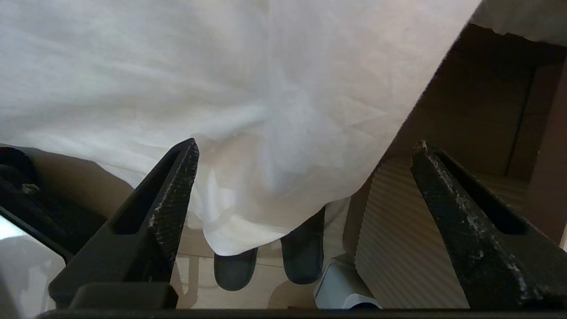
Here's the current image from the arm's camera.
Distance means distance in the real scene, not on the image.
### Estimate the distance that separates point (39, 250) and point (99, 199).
21 cm

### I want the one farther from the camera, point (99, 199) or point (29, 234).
Point (99, 199)

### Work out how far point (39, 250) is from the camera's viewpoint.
34 cm

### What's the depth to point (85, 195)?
54 cm

